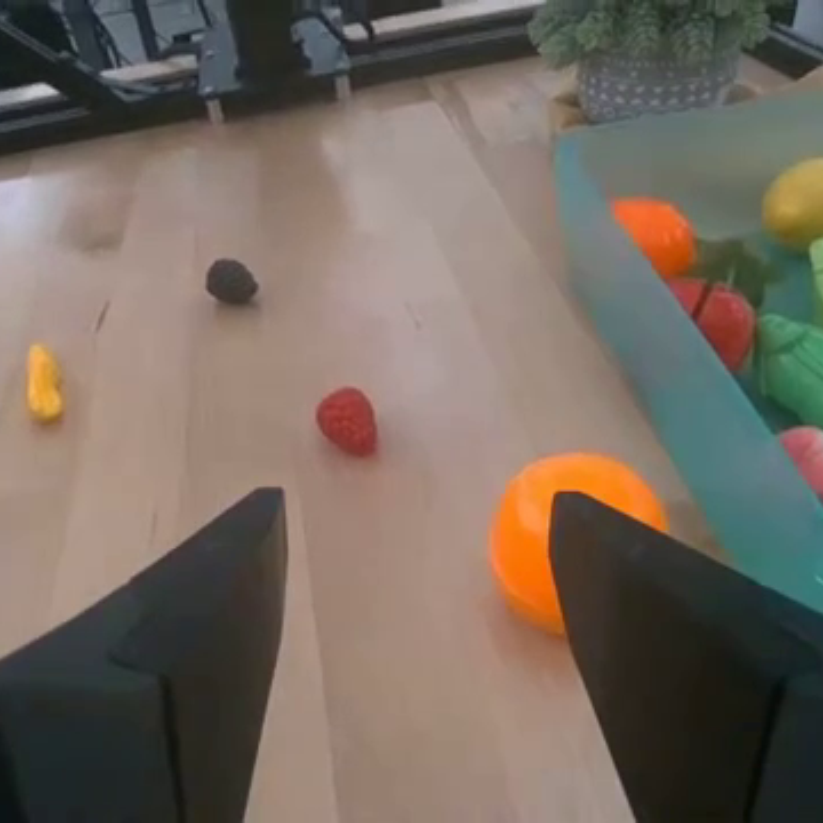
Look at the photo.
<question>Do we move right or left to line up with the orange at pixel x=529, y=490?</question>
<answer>Should be right.</answer>
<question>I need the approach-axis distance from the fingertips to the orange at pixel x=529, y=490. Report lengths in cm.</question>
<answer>Approximately 11.1 centimeters.</answer>
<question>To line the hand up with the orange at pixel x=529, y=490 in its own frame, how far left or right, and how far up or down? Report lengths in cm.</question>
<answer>It's 4.3 centimeters right and 5.0 centimeters down.</answer>
